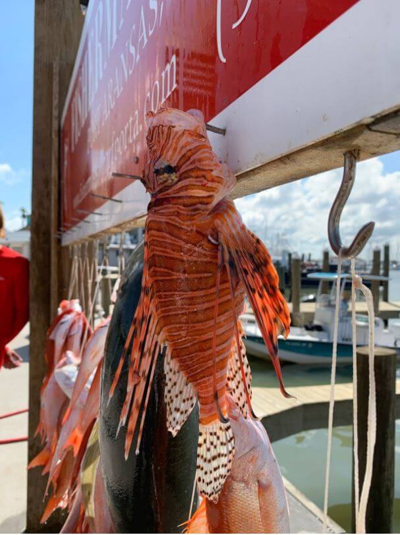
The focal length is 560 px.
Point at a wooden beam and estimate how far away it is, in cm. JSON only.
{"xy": [54, 190], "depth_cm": 162.5}
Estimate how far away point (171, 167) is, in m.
0.570
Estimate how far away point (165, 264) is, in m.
0.577
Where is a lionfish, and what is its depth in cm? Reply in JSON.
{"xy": [196, 295], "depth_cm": 57.0}
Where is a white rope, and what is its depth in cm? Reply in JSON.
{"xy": [332, 396], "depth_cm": 51.3}
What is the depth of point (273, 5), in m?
0.534
